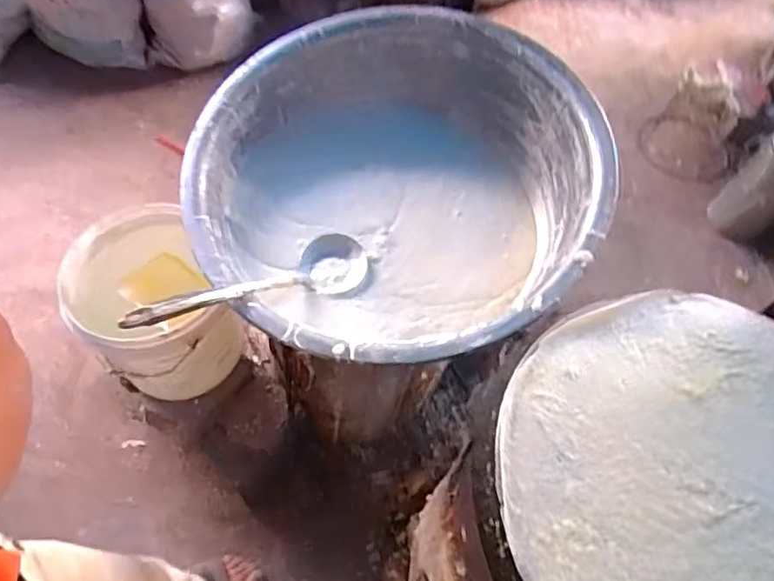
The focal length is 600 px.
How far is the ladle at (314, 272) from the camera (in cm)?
73.9
